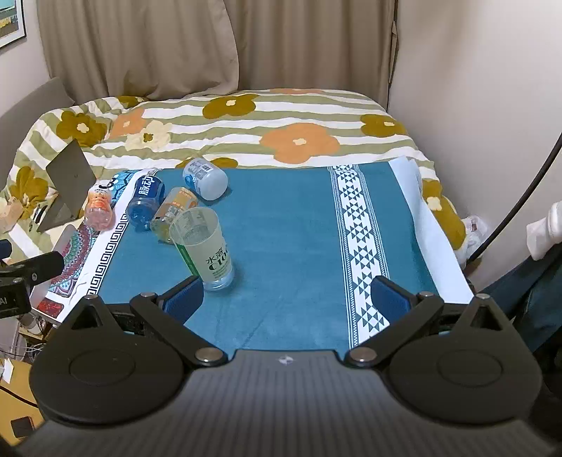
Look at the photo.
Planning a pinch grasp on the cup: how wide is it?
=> 0.056 meters.
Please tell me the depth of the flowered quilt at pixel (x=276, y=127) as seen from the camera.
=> 1.007 meters.
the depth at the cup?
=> 0.320 meters.
